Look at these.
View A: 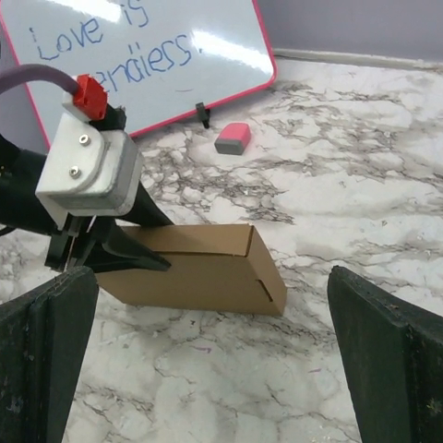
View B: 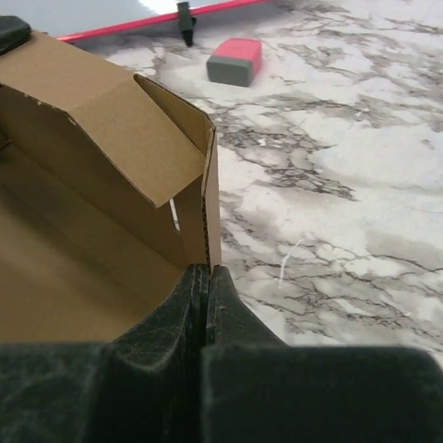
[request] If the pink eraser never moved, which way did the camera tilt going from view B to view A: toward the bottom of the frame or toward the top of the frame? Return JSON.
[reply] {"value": "toward the top of the frame"}
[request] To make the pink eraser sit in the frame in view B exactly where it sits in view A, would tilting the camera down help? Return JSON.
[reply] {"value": "no"}
